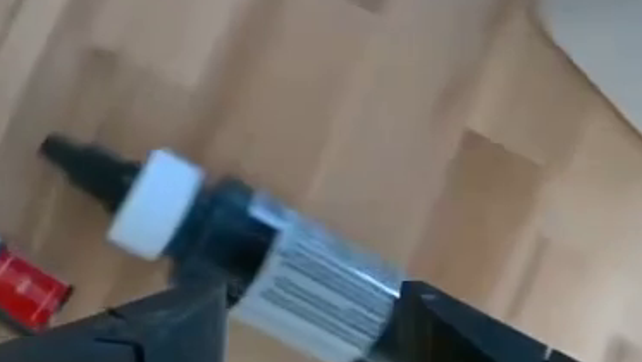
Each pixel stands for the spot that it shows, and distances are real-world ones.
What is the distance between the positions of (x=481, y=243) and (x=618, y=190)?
2.49 inches

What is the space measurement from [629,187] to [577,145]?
1.15 inches

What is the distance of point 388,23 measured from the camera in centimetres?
18.7

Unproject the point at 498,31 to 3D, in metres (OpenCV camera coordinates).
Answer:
(0.061, -0.052, 0.202)

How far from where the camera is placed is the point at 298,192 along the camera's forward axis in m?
0.176

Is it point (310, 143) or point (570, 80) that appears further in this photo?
point (570, 80)

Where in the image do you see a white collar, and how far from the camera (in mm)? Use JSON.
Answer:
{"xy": [157, 205], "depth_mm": 133}

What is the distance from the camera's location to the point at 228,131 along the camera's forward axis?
16.8 centimetres

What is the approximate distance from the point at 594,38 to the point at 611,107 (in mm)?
42

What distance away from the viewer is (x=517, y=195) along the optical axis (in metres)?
0.206

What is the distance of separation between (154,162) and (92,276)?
0.044 metres

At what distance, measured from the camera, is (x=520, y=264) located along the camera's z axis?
0.678 feet

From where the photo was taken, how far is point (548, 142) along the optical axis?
0.210m

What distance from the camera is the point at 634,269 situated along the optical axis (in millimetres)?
225

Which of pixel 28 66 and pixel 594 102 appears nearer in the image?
pixel 28 66

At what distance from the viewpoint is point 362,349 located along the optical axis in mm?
148

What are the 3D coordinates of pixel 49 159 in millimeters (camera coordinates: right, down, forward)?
(-74, -6, 146)

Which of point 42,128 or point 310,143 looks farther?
point 310,143
